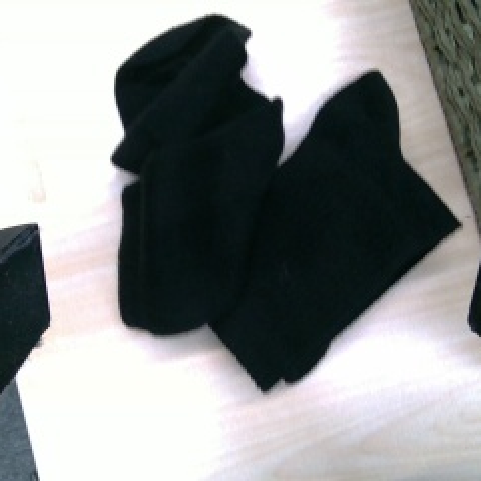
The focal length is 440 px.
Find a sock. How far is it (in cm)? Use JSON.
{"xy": [353, 217], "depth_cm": 20.1}
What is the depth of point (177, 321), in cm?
20.9
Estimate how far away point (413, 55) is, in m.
0.23
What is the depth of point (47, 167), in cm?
22.6
